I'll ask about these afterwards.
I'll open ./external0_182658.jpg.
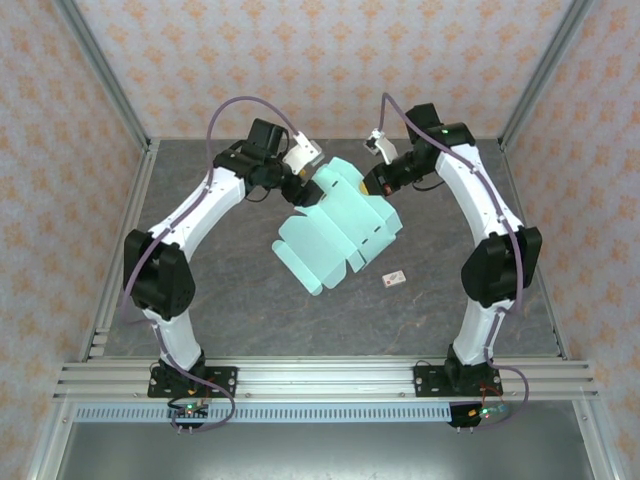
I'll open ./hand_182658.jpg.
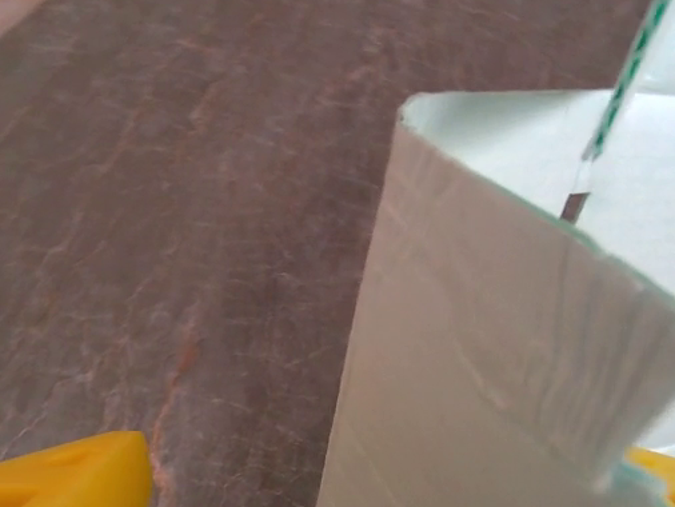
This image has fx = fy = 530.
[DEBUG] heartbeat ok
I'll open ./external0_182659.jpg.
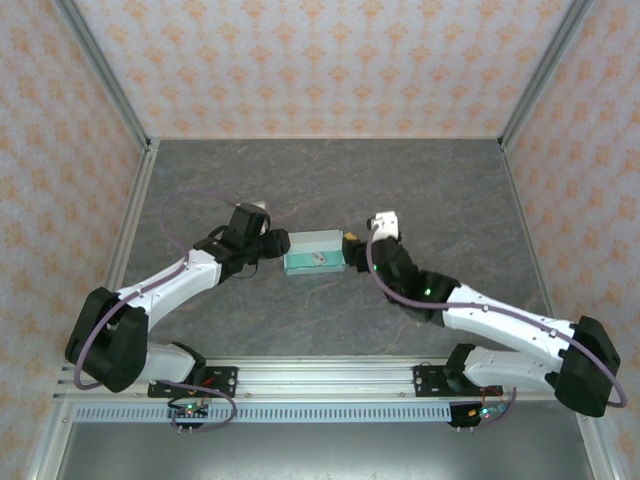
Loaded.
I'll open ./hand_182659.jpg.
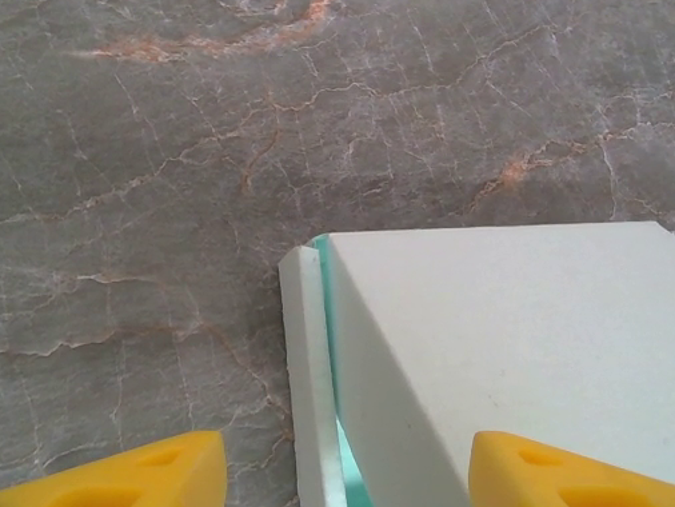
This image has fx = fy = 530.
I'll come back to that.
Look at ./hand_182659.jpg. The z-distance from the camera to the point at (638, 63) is 28.9 centimeters.
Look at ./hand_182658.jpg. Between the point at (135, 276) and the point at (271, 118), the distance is 13.6 centimeters.
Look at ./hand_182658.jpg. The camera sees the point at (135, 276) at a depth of 31.1 centimeters.
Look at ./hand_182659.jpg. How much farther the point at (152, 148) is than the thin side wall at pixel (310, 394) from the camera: 3.6 centimeters.
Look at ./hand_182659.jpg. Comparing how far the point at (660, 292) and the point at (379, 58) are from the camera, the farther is the point at (379, 58).
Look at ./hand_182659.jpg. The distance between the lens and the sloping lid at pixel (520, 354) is 13.2 centimeters.
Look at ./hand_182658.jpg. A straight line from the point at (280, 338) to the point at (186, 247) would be 8.1 centimeters long.
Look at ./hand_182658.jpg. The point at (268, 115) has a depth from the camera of 35.4 centimeters.
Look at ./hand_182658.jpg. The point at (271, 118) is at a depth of 35.3 centimeters.
